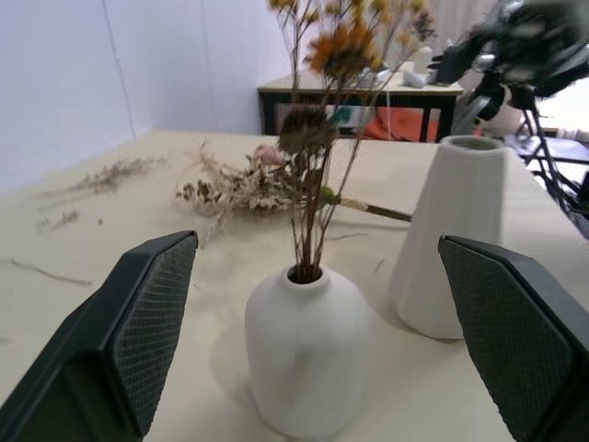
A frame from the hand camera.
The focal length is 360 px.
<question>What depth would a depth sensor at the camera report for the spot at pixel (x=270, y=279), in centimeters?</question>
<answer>20.9</answer>
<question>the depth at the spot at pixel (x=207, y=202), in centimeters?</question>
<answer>51.0</answer>
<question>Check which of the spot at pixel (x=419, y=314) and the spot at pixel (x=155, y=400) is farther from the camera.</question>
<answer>spot at pixel (x=419, y=314)</answer>
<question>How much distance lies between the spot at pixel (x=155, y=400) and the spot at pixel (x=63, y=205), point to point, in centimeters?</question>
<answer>59.6</answer>
